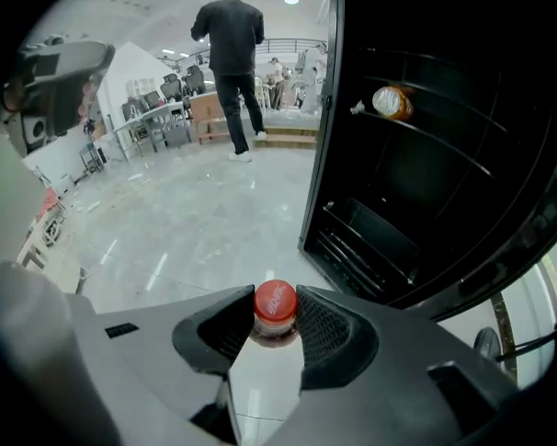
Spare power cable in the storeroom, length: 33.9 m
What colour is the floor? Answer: Light grey or white
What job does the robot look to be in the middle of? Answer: Moving a gripped bottle at an open fridge
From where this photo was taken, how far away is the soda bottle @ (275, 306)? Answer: 3.4 in
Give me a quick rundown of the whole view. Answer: A two-jawed gripper holds a bottle with a red cap in the foreground, next to an open black fridge-like cabinet with a wrapped item on its door or shelf. Behind it is a bright room with a shiny pale floor, where a person in dark clothes stands with their back to the camera. Desks, office chairs and some wooden steps are further back.
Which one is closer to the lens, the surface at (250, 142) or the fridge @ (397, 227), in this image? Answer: the fridge @ (397, 227)
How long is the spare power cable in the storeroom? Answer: 33.9 m
